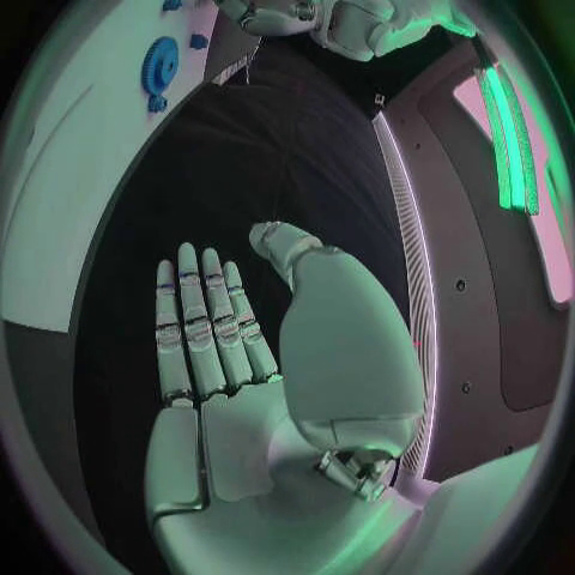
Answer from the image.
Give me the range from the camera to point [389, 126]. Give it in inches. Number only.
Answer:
57.0
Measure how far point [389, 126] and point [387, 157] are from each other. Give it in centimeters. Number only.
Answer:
59.1
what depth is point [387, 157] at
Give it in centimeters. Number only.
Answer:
137.3
